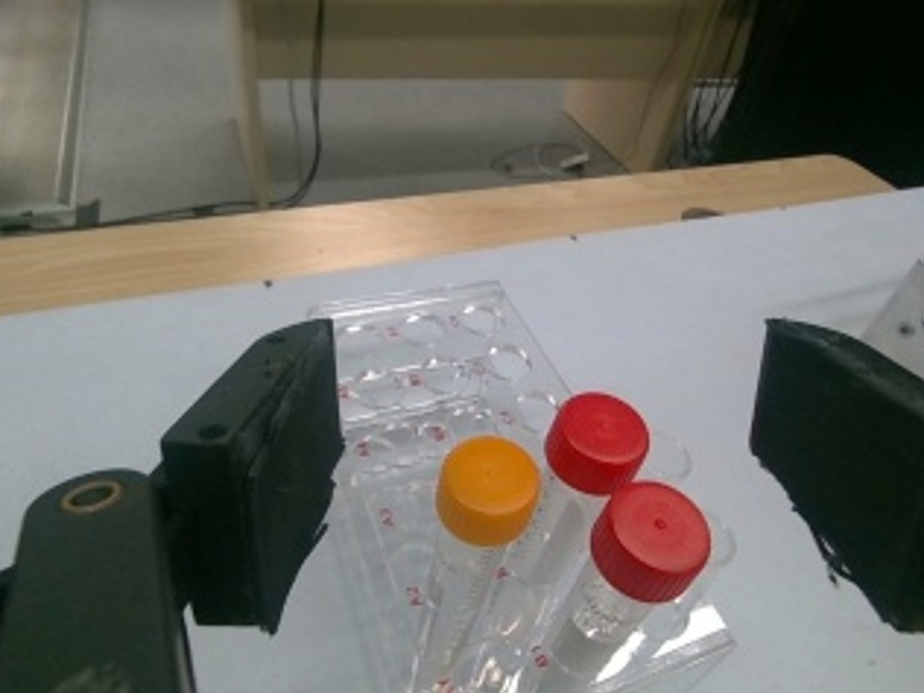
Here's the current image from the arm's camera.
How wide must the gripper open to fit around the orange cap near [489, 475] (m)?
0.020 m
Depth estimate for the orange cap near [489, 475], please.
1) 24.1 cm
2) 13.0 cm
2
